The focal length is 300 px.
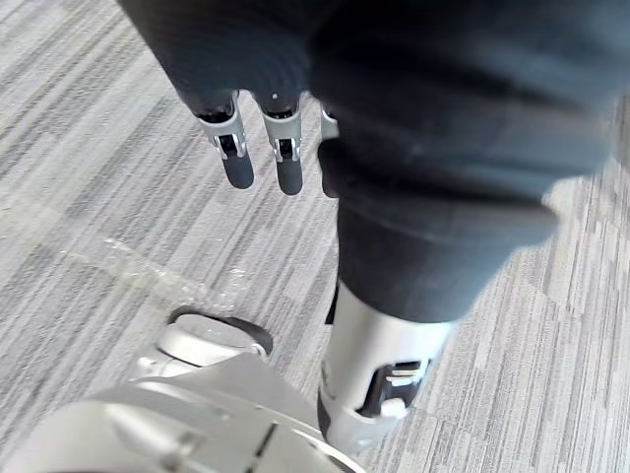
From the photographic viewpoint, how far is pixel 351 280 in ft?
0.22

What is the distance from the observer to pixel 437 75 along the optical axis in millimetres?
42

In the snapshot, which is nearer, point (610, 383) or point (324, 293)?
point (324, 293)

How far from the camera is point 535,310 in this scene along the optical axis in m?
0.95

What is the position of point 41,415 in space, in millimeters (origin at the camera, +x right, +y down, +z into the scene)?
(-405, 244, 423)

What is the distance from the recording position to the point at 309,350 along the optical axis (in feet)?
1.95

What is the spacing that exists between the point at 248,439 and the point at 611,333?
5.028ft

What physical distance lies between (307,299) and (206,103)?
522 mm

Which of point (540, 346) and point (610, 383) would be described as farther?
point (610, 383)

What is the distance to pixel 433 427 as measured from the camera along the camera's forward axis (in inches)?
27.95

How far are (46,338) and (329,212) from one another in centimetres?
51.8

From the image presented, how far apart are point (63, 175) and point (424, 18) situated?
60.5 cm

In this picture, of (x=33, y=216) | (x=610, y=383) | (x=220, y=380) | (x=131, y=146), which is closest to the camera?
(x=220, y=380)

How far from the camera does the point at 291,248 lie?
1.998 ft

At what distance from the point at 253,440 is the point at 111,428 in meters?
0.07

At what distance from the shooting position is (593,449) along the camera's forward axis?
99.5cm

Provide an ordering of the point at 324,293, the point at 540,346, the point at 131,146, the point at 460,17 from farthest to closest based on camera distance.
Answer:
1. the point at 540,346
2. the point at 324,293
3. the point at 131,146
4. the point at 460,17

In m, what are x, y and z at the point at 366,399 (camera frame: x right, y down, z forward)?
(0.012, 0.044, 0.086)

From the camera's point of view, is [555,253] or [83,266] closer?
[83,266]

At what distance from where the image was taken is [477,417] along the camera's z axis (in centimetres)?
77.9

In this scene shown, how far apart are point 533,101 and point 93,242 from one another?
58.2cm

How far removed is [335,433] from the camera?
0.332ft

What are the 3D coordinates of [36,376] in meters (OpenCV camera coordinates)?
(-0.414, 0.190, 0.426)
